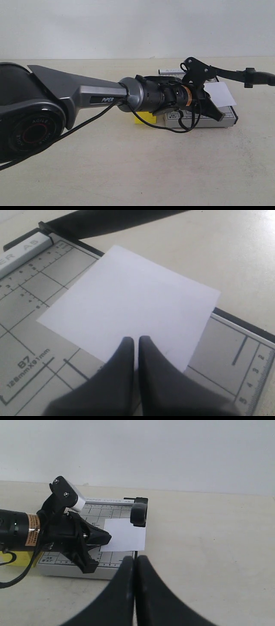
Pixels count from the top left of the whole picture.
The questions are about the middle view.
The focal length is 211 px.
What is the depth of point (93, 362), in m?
0.137
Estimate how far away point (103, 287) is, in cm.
17.9
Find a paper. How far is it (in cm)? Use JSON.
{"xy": [129, 296], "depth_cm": 17.6}
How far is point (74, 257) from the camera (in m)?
0.199
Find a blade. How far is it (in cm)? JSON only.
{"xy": [107, 221], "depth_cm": 16.5}
